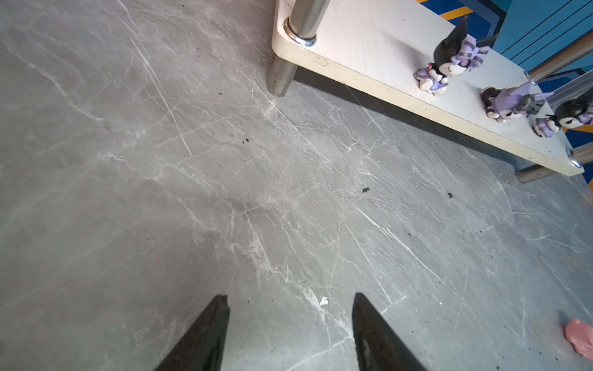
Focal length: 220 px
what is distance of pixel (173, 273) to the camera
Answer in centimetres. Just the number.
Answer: 14.7
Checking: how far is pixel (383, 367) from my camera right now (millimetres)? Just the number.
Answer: 67
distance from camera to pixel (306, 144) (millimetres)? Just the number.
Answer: 231
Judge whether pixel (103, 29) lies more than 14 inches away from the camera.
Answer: Nope
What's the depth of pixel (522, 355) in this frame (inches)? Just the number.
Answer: 9.9
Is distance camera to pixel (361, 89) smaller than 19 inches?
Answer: Yep
